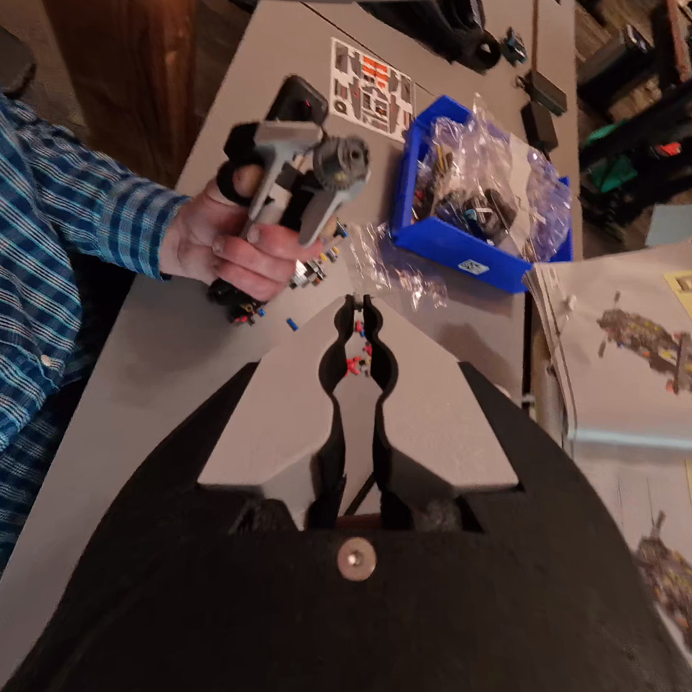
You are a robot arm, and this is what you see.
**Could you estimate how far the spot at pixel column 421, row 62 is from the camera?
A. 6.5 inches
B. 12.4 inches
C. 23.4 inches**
C

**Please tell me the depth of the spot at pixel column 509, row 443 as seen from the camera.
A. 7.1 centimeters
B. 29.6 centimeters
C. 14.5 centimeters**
A

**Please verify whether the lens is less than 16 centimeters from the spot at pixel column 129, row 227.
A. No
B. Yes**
A

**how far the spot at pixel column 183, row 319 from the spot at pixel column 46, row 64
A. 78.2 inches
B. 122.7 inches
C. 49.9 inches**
C

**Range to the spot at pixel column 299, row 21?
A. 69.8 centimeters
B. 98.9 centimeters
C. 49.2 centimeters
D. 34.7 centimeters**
C

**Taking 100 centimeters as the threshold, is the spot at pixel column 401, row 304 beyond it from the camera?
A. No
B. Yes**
A

